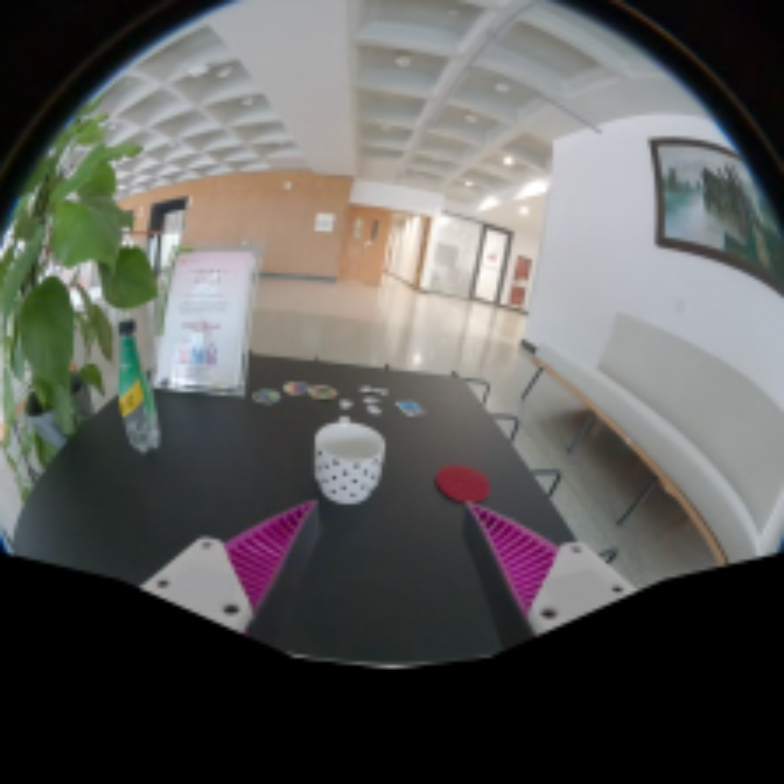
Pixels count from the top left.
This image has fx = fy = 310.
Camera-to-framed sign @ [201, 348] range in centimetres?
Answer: 56.0 cm.
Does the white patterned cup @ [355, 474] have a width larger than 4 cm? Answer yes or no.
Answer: Yes.
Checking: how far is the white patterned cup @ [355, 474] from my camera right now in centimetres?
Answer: 35.7 cm.
